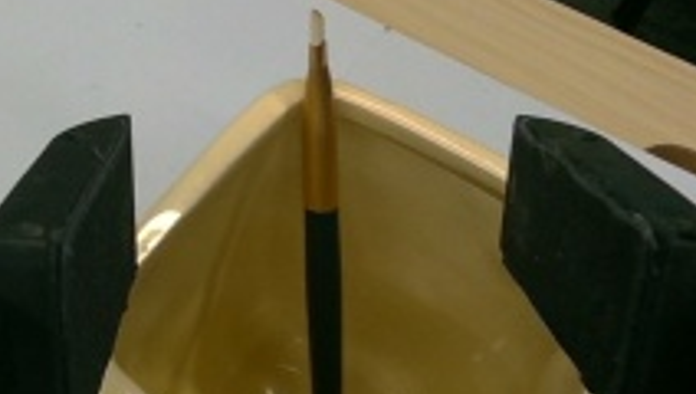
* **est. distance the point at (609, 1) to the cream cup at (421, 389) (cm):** 140.8
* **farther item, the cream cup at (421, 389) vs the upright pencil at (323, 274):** cream cup
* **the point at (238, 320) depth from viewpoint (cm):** 20.2
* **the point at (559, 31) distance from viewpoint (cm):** 38.4
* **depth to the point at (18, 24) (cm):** 29.1
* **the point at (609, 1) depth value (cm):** 145.8
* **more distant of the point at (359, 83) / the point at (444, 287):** point at (359, 83)
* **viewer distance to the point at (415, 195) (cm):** 16.2
